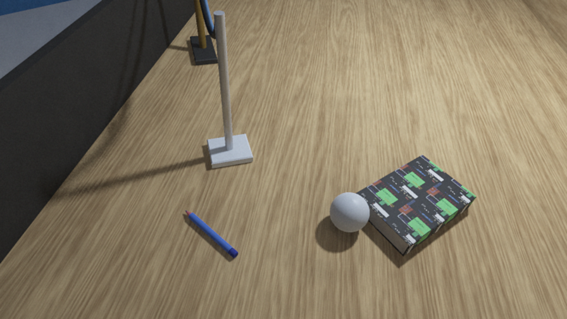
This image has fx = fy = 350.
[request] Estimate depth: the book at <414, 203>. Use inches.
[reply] about 22.3 in
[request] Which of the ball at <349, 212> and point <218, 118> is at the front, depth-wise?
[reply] the ball at <349, 212>
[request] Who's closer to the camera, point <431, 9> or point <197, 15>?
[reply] point <197, 15>
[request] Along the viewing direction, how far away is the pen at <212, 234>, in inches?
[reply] about 20.9 in
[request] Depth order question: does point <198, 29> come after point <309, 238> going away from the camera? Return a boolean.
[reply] true
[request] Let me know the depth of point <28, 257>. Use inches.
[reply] about 19.7 in
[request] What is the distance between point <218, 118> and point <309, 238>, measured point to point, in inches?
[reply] about 13.3 in
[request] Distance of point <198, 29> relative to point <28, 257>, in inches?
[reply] about 24.1 in
